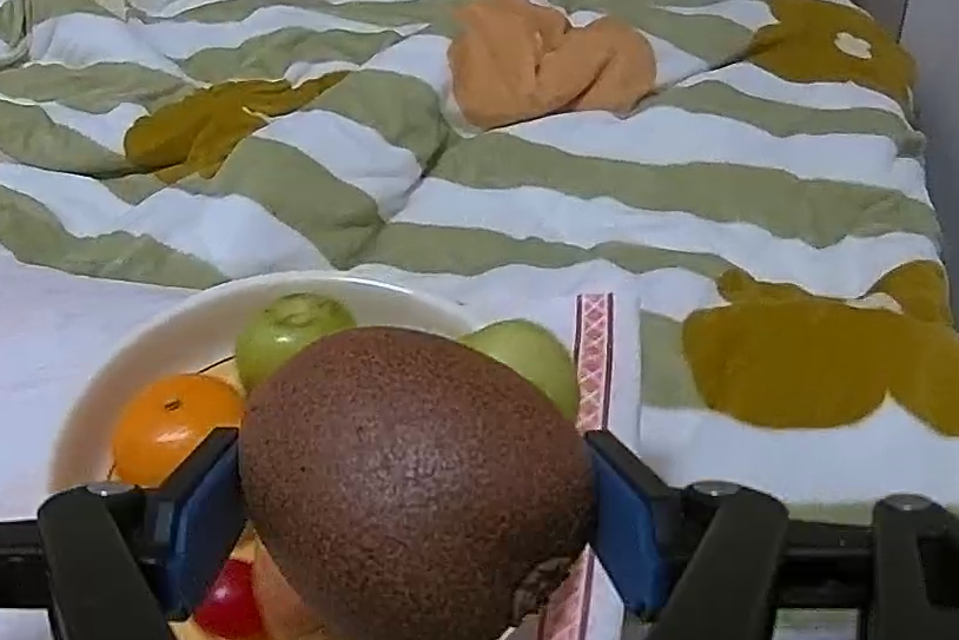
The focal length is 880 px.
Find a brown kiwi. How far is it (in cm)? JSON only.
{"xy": [417, 489], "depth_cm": 11.0}
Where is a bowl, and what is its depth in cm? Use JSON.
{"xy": [194, 335], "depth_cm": 37.5}
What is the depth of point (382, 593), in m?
0.109
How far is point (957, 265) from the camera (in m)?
0.931
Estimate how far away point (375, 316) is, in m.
0.380
